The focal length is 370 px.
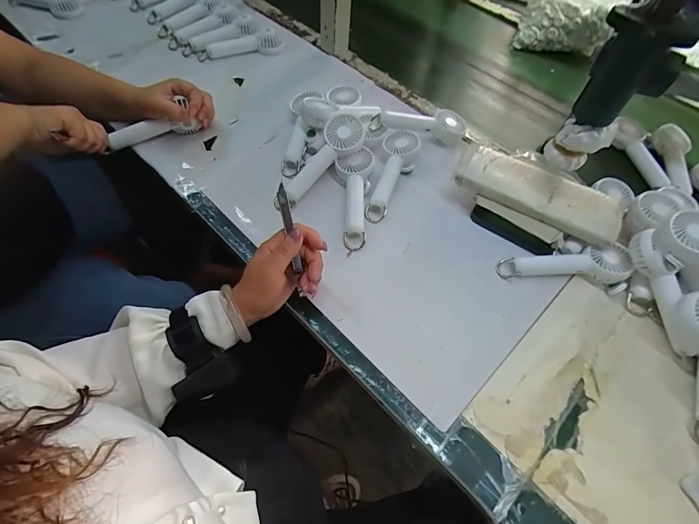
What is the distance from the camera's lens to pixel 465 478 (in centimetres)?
36.7

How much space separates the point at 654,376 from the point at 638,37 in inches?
13.85

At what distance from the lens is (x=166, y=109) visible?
0.54 m

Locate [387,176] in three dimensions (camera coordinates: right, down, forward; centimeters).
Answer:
(5.6, -12.6, 54.8)

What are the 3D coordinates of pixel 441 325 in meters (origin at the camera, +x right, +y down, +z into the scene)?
(0.111, 0.076, 0.450)

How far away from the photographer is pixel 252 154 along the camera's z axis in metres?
0.58

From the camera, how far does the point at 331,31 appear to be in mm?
694

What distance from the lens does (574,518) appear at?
34.8 centimetres

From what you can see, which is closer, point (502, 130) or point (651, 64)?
point (651, 64)

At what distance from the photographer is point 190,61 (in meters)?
0.71

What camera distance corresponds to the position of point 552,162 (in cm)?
44.9

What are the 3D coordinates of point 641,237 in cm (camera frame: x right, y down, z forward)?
(35.1, -2.9, 44.7)

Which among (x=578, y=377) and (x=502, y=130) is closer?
(x=578, y=377)

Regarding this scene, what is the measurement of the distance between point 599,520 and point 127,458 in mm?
409

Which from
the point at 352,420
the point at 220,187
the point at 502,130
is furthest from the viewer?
the point at 352,420

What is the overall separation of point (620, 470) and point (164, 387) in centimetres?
47.2

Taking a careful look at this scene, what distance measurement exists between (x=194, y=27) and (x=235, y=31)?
0.07 m

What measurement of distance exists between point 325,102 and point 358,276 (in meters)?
0.29

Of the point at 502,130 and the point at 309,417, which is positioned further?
the point at 309,417

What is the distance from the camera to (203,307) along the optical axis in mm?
402

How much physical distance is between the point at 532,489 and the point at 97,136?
63.6 cm

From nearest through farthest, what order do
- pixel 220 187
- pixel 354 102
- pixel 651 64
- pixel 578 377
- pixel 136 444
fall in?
1. pixel 136 444
2. pixel 651 64
3. pixel 578 377
4. pixel 220 187
5. pixel 354 102

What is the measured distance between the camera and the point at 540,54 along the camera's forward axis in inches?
32.26
